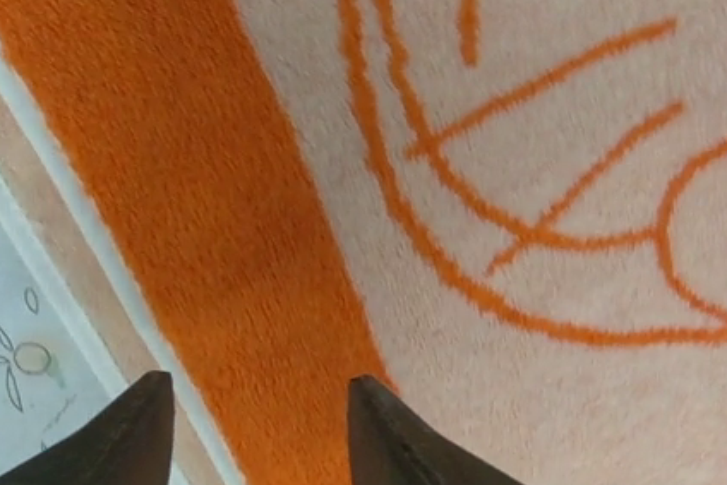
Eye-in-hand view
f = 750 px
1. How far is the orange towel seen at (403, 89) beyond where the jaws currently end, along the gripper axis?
56 millimeters
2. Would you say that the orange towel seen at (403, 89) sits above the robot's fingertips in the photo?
yes
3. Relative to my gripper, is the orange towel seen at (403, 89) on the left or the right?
right
